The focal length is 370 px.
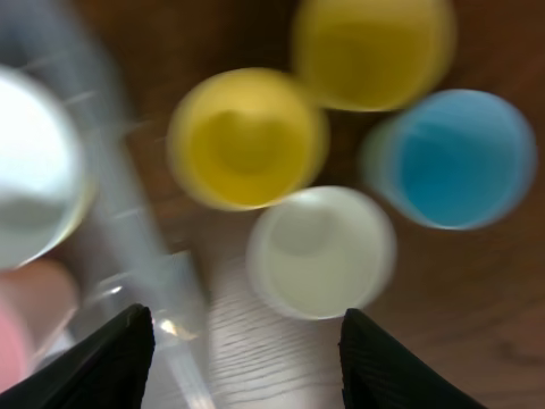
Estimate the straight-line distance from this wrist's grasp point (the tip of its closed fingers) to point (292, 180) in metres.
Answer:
0.13

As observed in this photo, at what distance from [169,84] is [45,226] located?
5.39 inches

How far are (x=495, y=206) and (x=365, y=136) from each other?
0.336 feet

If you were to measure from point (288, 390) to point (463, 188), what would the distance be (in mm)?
211

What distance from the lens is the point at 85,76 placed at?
263mm

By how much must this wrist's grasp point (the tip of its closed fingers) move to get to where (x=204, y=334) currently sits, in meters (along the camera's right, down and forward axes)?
(-0.047, 0.072, 0.204)

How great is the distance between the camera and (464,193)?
0.23 metres

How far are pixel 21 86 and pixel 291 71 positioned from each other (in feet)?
0.58

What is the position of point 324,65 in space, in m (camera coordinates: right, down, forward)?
(0.029, -0.080, 0.213)

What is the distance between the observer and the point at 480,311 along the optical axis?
0.31 meters

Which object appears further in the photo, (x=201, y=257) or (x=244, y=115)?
(x=201, y=257)

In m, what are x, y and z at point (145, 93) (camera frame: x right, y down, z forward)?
(-0.095, -0.083, 0.269)

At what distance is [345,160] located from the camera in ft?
0.94

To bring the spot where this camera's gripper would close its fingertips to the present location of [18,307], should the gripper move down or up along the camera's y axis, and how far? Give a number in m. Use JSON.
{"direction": "down", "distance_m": 0.025}

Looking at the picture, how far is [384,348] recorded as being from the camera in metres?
0.07

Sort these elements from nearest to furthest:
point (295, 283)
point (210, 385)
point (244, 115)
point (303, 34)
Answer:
point (303, 34) → point (295, 283) → point (244, 115) → point (210, 385)

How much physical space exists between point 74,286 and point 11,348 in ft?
0.31

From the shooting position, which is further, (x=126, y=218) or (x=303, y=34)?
(x=126, y=218)

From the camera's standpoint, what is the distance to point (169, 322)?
0.965ft

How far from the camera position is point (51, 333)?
0.747ft

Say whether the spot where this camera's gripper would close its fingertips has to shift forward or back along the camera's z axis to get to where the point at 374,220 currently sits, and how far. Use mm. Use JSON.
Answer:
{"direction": "forward", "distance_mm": 117}

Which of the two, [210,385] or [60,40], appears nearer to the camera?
[60,40]

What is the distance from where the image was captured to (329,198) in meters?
0.21

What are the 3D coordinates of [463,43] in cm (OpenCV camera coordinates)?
(14.1, -11.9, 28.3)

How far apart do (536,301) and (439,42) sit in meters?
0.24

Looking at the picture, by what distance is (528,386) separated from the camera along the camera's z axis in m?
0.33

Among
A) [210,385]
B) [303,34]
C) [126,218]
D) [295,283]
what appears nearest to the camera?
[303,34]
